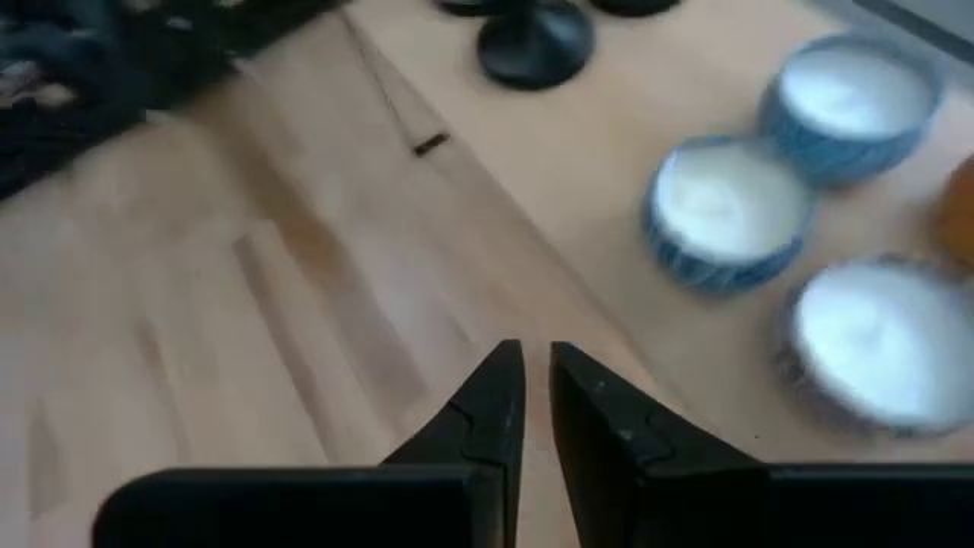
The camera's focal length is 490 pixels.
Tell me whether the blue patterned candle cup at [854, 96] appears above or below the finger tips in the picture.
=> above
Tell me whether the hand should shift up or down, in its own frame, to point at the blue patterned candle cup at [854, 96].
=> up
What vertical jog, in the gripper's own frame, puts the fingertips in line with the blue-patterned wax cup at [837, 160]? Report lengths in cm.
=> up: 3.0
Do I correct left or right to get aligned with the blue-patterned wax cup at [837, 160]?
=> right
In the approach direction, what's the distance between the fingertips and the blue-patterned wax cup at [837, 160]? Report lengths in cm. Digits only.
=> 10.2
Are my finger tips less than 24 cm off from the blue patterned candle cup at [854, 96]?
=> yes
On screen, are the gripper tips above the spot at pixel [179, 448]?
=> yes
